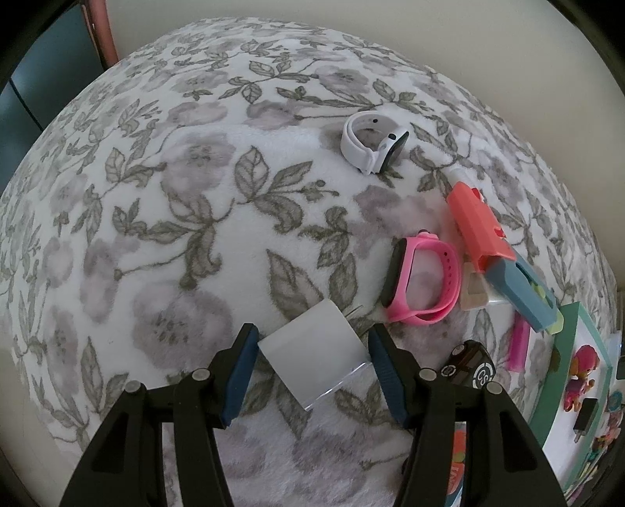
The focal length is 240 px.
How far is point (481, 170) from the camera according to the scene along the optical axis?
0.616 feet

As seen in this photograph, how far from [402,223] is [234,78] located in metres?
0.24

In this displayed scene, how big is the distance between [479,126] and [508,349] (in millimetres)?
271

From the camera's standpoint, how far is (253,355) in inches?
4.08

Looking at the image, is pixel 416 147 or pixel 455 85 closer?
pixel 416 147

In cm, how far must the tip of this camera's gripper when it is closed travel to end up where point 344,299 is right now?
2.7

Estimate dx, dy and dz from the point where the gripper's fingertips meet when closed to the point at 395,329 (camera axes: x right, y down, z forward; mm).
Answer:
(51, 3, 7)

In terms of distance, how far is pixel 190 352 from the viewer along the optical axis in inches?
4.79

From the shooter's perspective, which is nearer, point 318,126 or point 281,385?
point 281,385

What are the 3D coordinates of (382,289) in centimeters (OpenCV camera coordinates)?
(4.4, 1.3, 14.4)

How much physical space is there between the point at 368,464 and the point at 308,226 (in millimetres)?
160

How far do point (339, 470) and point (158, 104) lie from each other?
0.37 metres

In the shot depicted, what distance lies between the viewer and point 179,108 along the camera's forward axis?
0.18 metres

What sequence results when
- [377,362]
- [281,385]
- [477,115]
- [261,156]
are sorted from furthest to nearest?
[477,115], [261,156], [281,385], [377,362]

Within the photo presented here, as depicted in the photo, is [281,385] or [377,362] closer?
[377,362]

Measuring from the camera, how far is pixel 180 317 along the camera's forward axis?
127 mm

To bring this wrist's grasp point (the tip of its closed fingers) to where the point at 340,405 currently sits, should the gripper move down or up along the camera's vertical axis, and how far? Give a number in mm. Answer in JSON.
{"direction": "down", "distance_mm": 45}

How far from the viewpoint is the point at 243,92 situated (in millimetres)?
188

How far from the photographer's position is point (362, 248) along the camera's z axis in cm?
15.0

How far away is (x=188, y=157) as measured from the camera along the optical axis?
0.522ft

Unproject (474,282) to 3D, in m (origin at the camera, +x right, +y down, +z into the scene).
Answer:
(0.107, 0.010, 0.132)

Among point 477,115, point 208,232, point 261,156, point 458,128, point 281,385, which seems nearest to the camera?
point 281,385

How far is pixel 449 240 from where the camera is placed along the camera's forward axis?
0.522 ft

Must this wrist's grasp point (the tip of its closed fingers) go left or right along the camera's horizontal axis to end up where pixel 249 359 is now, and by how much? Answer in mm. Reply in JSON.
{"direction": "left", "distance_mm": 27}

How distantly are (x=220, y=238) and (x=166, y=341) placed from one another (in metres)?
0.07

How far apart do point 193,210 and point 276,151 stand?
0.07 metres

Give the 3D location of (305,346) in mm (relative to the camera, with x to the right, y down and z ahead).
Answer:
(-3, 35, 104)
